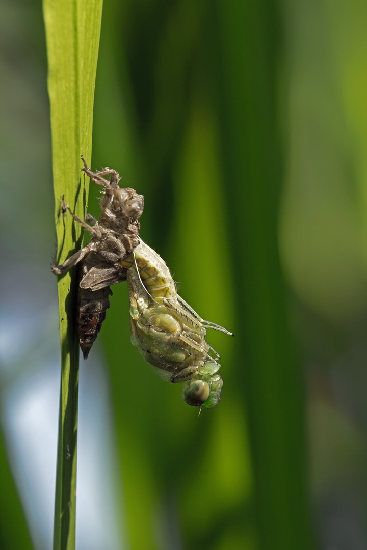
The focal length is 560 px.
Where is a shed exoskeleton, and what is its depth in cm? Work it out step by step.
Location: (102, 251)
Opposite edges: (84, 358), (119, 174)
Size in pixels = sqrt((119 - 84)**2 + (358 - 174)**2) = 187 px
Real size ~ 2.4 cm
Depth = focal length * real size / size in pixels = 560 * 2.4 / 187 = 7.2 cm
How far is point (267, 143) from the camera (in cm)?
7.5
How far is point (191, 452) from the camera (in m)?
0.084
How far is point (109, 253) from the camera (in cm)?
7.3
